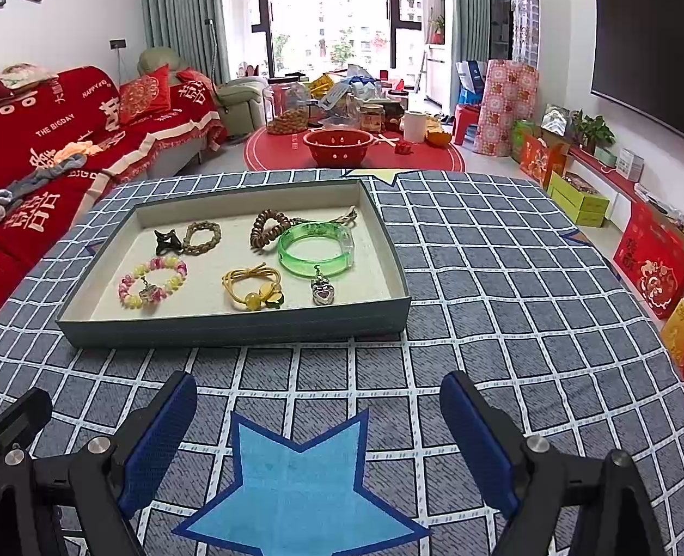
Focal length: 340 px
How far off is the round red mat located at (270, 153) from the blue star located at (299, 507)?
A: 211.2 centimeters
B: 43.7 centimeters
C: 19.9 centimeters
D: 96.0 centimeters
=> D
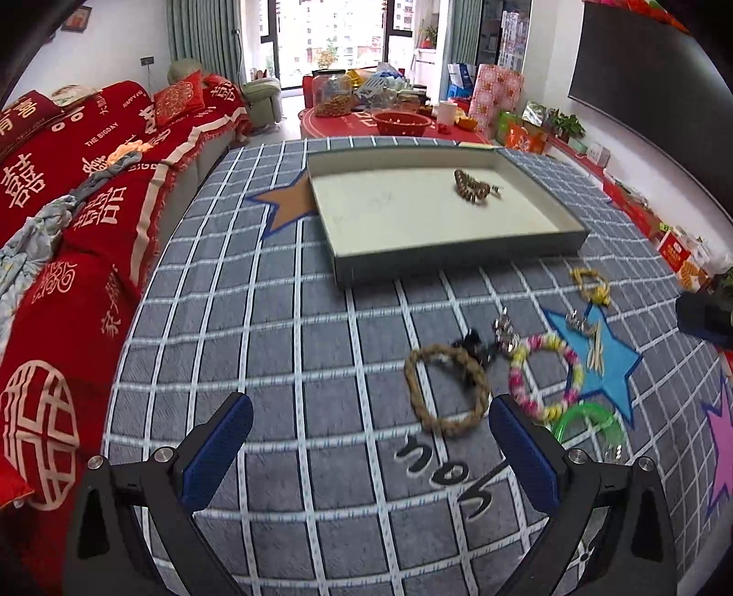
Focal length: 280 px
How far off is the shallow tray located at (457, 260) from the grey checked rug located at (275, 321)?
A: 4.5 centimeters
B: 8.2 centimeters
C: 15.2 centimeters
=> C
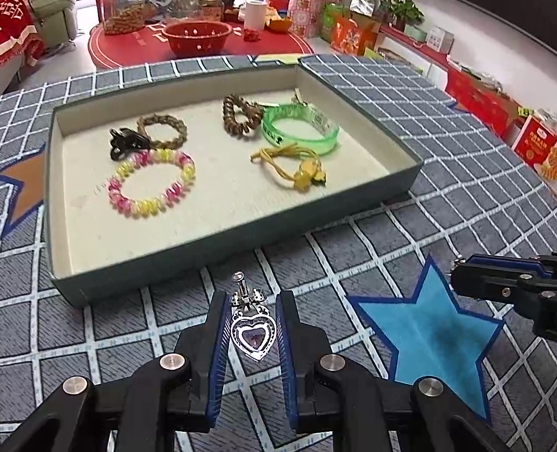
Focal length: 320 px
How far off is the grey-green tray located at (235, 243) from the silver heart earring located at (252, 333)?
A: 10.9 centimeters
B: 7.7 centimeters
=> B
